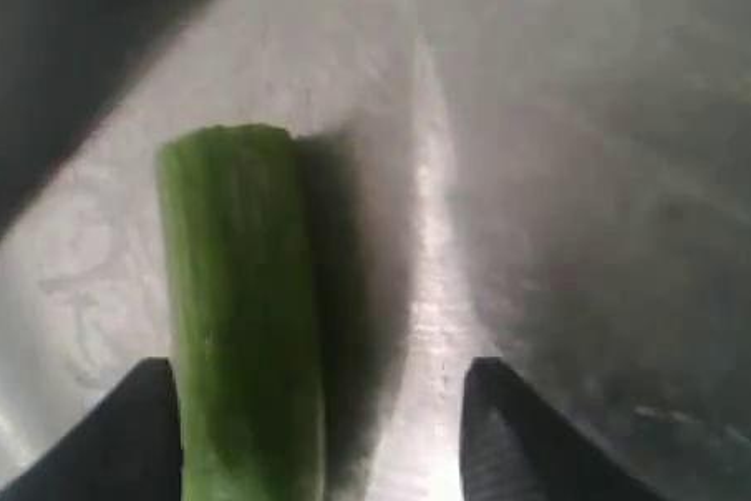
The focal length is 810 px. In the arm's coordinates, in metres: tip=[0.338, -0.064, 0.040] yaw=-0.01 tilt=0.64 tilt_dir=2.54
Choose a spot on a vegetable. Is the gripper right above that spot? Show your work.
Vegetable: at (242, 389)
Spot straight below the gripper: (400, 380)
Offset right in the picture ≈ -0.015 m
Offset up in the picture ≈ 0.002 m
Picture right, in the arm's axes = (cos(yaw), sin(yaw)) = (cos(-0.01), sin(-0.01)) = (1.000, -0.010)
Picture up, in the arm's axes = (-sin(yaw), cos(yaw)) = (0.010, 1.000)
Move = offset right × picture right + offset up × picture up = -0.015 × (1.000, -0.010) + 0.002 × (0.010, 1.000) = (-0.015, 0.002) m
Target = tip + move = (0.338, -0.064) + (-0.015, 0.002) = (0.323, -0.062) m
Distance to move = √((-0.015)² + 0.002²) = 0.015 m
Lined up (within 0.02 m)? 0.015 < 0.02, so yes
